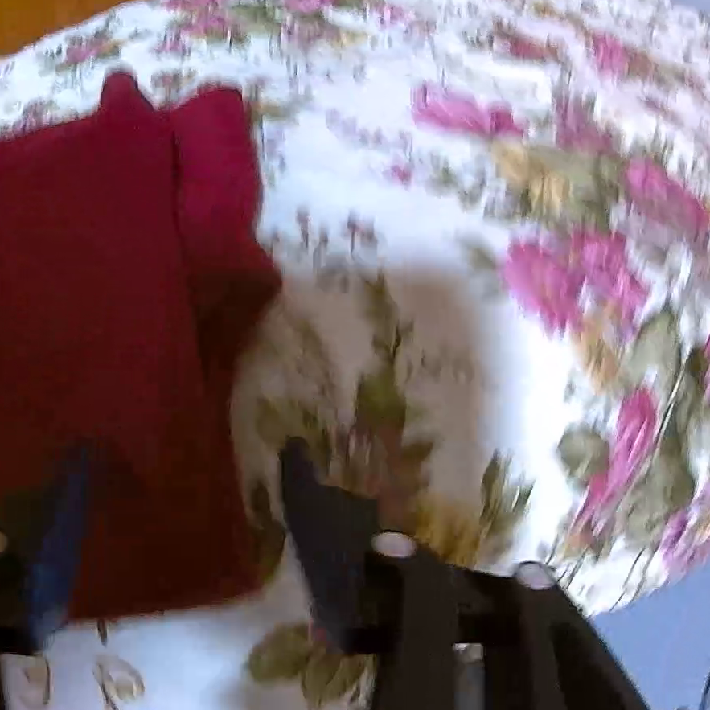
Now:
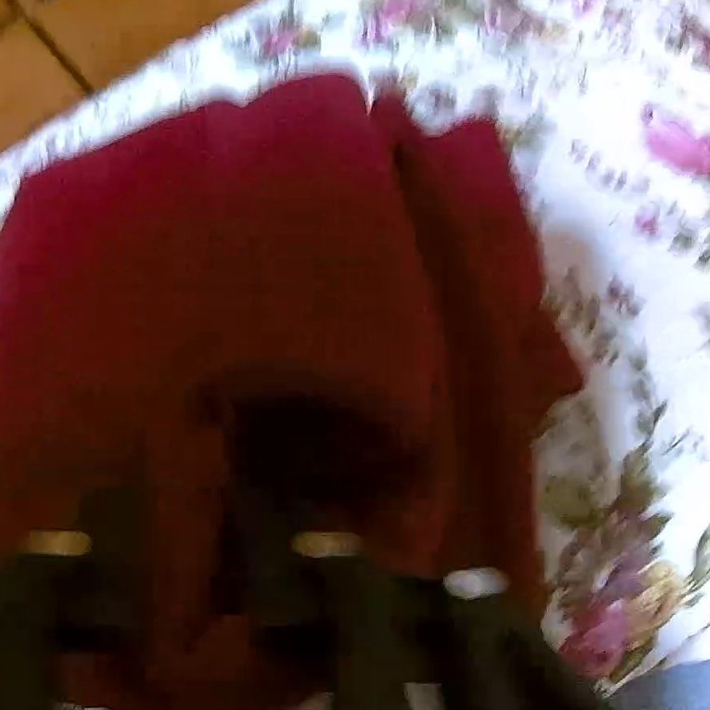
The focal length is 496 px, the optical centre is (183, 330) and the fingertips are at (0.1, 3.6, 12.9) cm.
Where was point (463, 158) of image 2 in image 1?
[192, 121]
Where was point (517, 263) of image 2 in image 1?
[230, 201]
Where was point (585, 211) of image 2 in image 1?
[332, 165]
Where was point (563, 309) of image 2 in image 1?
[291, 243]
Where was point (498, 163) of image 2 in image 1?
[236, 121]
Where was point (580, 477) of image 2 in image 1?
[303, 396]
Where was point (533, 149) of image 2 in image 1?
[288, 121]
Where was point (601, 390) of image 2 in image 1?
[330, 313]
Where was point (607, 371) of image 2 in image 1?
[340, 296]
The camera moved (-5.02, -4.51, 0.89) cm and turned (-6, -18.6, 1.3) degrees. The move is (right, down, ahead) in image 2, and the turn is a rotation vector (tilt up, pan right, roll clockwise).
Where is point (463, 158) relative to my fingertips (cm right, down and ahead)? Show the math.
In image 1: (192, 121)
Lens distortion: too large to triangulate
Depth: about 17.9 cm
Right of the camera: about 12.0 cm
Down from the camera: about -7.4 cm
Offset = (right, down, depth) - fingertips = (12.0, -7.4, 17.9) - (0.1, 3.6, 12.9) = (11.9, -11.0, 5.0) cm
Is that point where the fingertips would close? no
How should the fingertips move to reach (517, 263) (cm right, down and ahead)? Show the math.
In image 1: (230, 201)
Lens distortion: significant, but it mostly cancels in the depth
Without the rotation = (230, 201) rotated by (6, 18.6, -1.3) degrees = (405, 125)
Shift in y = 125 - 263 = -138 px
Pixels from centre = 125 - 330 = -205 px
Depth = (focal length * move down - pixels from centre * move ahead) / shift = (496 * (-4.51) - (-205) * 0.89) / (-138) = (-2236.96 - (-182.45)) / (-138) = -2054.51 / (-138) = 14.9 cm
Right of the camera: about 12.1 cm
Down from the camera: about -2.4 cm
Offset = (right, down, depth) - fingertips = (12.1, -2.4, 14.9) - (0.1, 3.6, 12.9) = (12.0, -6.0, 2.0) cm
Is that point where the fingertips would close? no
